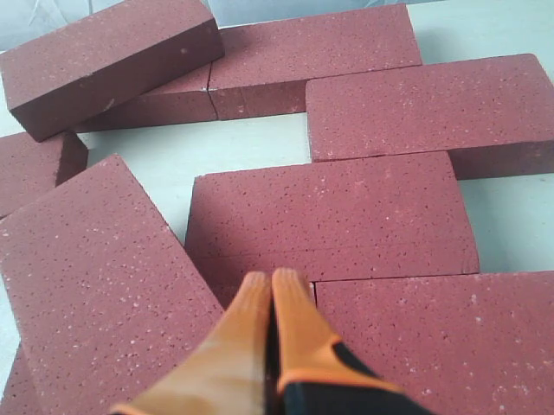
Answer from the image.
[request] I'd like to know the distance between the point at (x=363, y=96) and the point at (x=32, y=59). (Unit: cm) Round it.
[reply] My estimate is 37 cm.
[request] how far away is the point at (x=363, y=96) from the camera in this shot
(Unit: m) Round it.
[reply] Estimated at 0.44 m.
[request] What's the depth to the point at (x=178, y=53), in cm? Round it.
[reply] Somewhere near 48 cm.
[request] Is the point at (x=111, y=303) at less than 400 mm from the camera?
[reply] Yes
